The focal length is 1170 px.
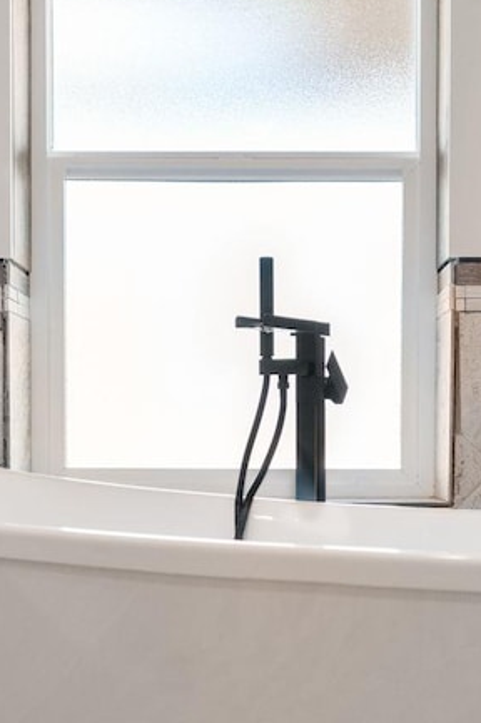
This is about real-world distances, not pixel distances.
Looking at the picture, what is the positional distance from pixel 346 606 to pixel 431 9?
1.80 metres

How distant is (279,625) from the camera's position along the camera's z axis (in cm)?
118

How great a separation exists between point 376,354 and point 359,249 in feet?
0.77

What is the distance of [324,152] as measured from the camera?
8.59 feet

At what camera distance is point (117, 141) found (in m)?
2.65

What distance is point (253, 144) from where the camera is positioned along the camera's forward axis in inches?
104

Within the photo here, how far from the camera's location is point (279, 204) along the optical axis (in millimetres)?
2636

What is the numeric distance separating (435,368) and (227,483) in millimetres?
519

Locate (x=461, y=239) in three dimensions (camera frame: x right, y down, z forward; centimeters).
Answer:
(45, -24, 242)

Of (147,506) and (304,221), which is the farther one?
(304,221)

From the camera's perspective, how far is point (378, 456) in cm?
259

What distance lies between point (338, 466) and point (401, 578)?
1.44 metres

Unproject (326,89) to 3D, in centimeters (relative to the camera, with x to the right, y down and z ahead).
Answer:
(19, -59, 266)

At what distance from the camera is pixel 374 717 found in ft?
3.84

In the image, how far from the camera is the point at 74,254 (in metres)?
2.62

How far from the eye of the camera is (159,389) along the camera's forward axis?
261 cm

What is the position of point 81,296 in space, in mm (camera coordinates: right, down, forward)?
(-353, -141, 2617)

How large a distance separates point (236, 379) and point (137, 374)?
220 mm

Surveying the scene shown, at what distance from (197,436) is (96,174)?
61cm

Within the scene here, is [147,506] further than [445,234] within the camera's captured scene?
No

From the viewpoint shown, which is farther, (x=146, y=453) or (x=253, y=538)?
(x=146, y=453)
